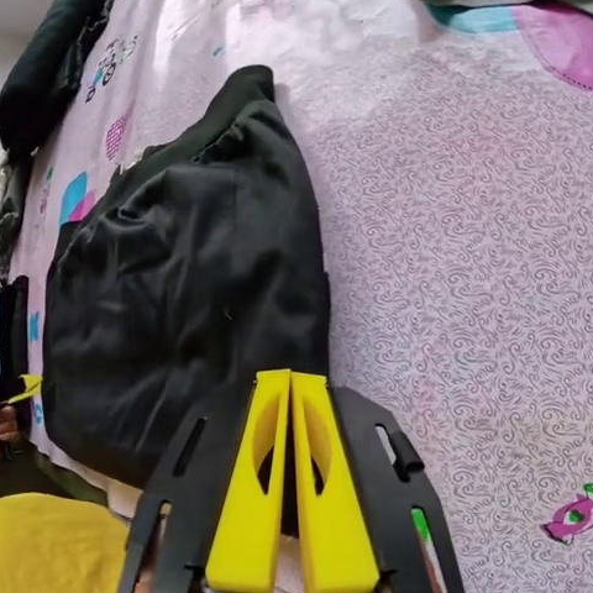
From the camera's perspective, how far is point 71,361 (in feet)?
1.058

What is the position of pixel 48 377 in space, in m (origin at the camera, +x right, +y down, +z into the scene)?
(-0.318, 0.088, 0.365)

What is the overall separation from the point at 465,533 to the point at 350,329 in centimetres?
13.5

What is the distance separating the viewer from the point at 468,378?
16.2cm

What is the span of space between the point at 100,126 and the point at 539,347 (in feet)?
2.125

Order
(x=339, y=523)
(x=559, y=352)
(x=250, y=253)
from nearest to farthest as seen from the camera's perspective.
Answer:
(x=339, y=523) < (x=559, y=352) < (x=250, y=253)

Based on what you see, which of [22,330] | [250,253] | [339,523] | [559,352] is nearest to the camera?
[339,523]

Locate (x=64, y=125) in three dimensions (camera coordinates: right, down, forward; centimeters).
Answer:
(-52.4, -42.8, 66.3)

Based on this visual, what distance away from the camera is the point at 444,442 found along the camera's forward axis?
0.159 metres

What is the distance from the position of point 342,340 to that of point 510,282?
0.336 ft

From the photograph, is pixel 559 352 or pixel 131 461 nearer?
pixel 559 352

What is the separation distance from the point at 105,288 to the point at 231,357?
0.577 ft

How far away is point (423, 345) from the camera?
0.586ft

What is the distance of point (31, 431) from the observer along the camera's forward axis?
1.906 feet

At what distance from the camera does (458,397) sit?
16.3 cm

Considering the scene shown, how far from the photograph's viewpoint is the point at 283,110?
0.870ft

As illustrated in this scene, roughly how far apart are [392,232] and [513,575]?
0.207 metres

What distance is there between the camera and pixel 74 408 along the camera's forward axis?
0.979 ft

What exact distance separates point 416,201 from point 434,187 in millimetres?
14

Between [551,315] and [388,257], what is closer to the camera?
[551,315]

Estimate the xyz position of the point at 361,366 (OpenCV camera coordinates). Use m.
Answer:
(0.038, 0.040, 0.198)

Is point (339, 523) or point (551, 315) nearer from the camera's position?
point (339, 523)

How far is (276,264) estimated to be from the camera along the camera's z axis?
0.617 feet
